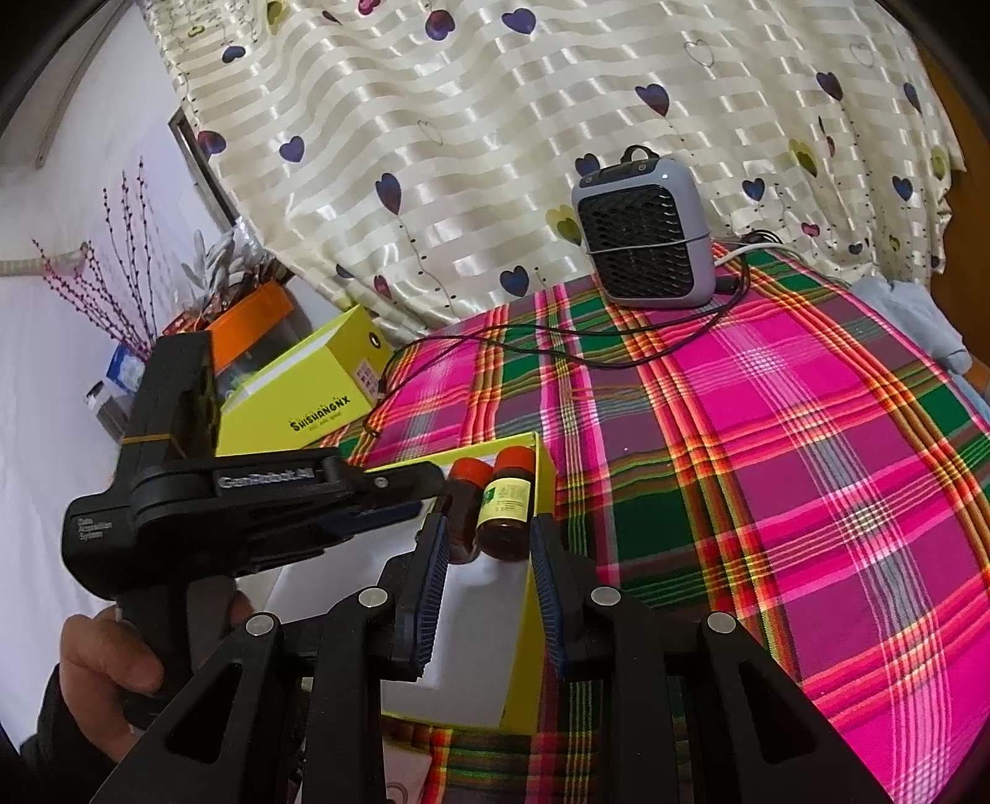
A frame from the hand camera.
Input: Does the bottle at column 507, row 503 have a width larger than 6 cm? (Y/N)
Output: N
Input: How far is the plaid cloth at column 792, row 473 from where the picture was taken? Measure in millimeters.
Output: Somewhere near 146 mm.
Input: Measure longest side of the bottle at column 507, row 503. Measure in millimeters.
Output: Approximately 61 mm.
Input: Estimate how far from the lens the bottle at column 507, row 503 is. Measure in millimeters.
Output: About 177 mm.
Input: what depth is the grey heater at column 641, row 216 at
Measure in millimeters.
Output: It's roughly 259 mm from the lens.
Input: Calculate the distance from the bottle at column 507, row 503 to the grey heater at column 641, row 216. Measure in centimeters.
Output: Straight line: 24.9 cm.
